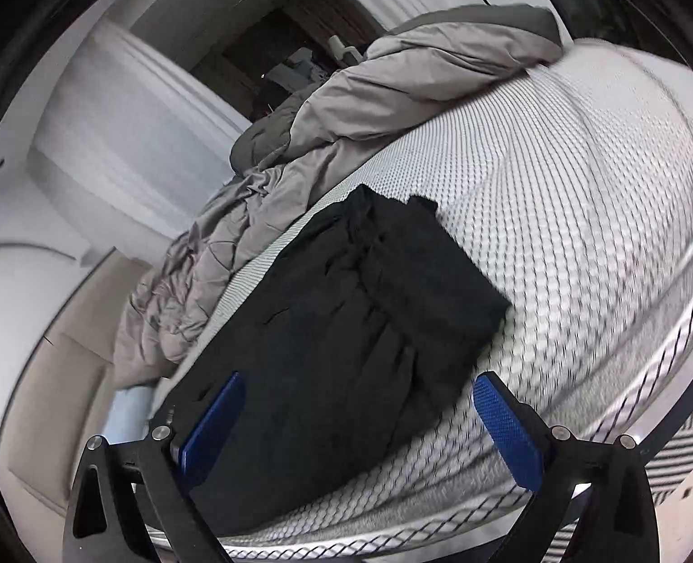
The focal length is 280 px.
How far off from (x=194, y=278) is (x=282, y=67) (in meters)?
3.908

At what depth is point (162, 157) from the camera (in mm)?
1712

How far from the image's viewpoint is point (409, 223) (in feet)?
0.778

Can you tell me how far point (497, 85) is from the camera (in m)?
0.374

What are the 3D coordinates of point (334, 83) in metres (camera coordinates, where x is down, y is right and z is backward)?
(-0.458, -0.030, -0.521)

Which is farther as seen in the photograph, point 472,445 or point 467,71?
point 467,71

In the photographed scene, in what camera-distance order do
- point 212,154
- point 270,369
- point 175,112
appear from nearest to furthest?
point 270,369
point 175,112
point 212,154

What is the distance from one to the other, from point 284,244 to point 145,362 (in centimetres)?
81.3

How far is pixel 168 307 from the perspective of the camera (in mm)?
927

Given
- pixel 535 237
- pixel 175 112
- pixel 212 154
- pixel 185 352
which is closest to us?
pixel 535 237

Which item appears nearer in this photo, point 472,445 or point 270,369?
point 472,445

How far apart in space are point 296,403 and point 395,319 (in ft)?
0.323

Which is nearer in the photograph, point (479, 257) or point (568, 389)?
point (568, 389)

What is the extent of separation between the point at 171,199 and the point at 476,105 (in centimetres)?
235.6

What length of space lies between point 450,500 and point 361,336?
13.9 cm

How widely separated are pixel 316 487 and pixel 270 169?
0.812 meters

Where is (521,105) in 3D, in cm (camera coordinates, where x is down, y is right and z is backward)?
(-26.3, 25.3, -28.5)

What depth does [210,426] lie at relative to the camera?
2.96 inches

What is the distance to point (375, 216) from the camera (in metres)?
0.299

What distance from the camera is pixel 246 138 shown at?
848mm

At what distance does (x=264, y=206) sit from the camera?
74.8cm

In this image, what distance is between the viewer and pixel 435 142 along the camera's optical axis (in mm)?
405

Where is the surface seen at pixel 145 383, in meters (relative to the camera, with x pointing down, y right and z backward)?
(0.426, -0.872, -0.901)
